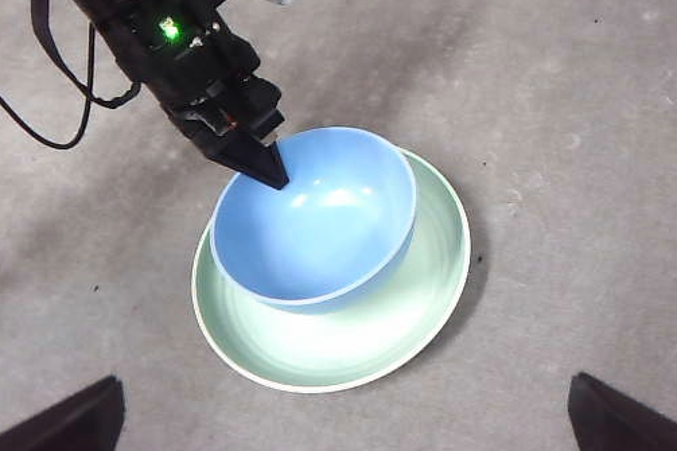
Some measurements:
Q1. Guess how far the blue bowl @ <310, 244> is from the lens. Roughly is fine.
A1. The depth is 431 mm.

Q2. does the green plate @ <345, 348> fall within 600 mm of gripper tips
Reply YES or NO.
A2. YES

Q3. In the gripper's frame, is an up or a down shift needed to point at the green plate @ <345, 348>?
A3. It's down in the gripper's frame.

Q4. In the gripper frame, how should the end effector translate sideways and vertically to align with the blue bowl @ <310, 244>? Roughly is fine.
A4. Shift 26 mm left and 81 mm down.

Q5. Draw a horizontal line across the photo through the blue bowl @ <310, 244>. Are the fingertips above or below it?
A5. In the photo, the fingertips are below the blue bowl @ <310, 244>.

